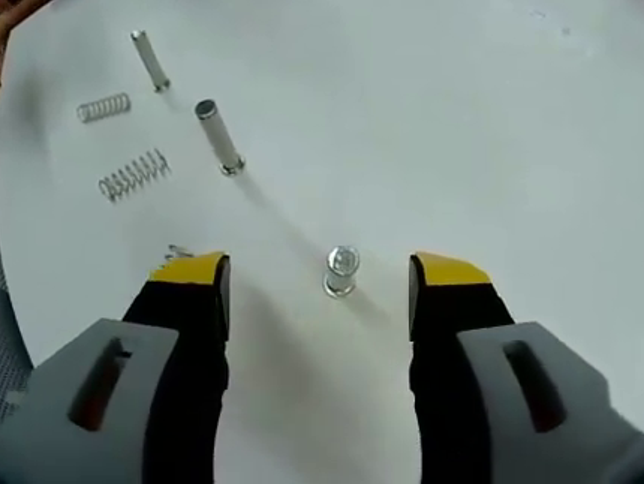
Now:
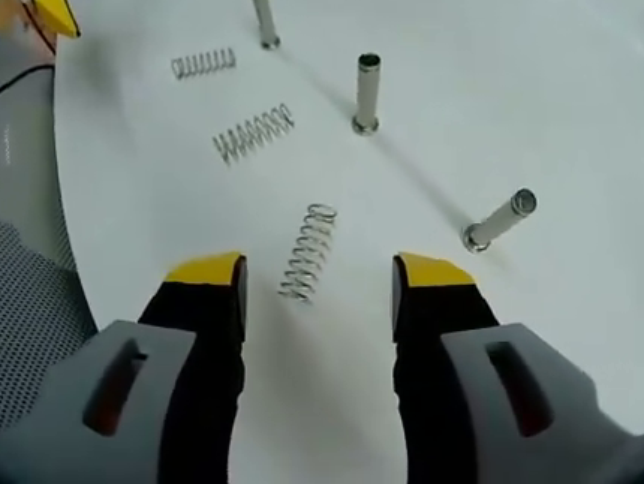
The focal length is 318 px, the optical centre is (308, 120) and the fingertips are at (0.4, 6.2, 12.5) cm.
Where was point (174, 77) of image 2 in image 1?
[81, 121]
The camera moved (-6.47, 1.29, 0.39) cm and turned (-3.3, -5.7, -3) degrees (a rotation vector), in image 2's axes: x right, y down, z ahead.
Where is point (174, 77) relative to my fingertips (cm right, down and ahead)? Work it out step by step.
In image 1: (81, 121)
Lens distortion: too large to triangulate
Estimated depth: about 24.6 cm
Right of the camera: about -11.2 cm
Down from the camera: about -3.6 cm
From the fingertips = (right, down, depth) - fingertips = (-11.2, -3.6, 24.6) - (0.4, 6.2, 12.5) = (-11.6, -9.8, 12.1) cm
Between the fingers? no
